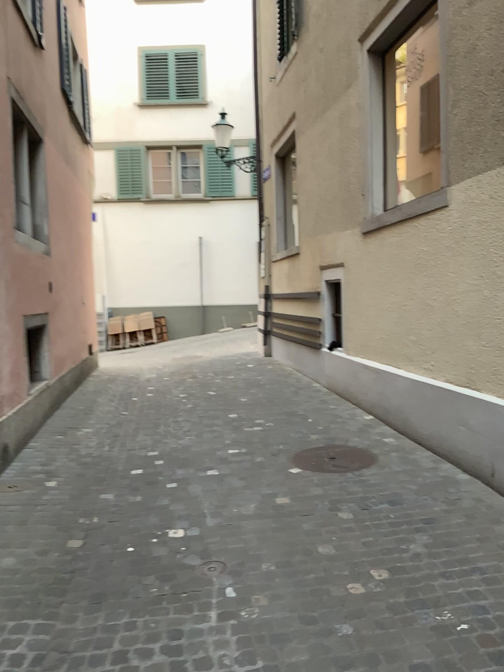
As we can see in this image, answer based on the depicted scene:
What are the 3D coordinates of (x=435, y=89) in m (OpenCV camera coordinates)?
(1.52, -2.04, 4.69)

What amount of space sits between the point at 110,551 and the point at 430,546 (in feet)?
5.84

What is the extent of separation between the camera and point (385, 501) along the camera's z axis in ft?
12.1

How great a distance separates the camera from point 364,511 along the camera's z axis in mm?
3545

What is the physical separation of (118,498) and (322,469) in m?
1.55

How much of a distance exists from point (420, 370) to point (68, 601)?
131 inches

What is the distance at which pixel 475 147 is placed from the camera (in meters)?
3.95

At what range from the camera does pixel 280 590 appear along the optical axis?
2723 millimetres

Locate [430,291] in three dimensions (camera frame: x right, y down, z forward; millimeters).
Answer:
(1454, -349, 4613)

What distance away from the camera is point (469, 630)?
236 cm

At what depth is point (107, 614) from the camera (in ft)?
8.50

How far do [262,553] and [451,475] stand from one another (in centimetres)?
173

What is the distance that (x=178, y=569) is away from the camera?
296 centimetres

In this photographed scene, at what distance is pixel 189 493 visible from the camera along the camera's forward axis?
4.02 m

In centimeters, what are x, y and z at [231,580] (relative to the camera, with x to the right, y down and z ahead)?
(-11, 124, 283)

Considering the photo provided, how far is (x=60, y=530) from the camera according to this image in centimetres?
344
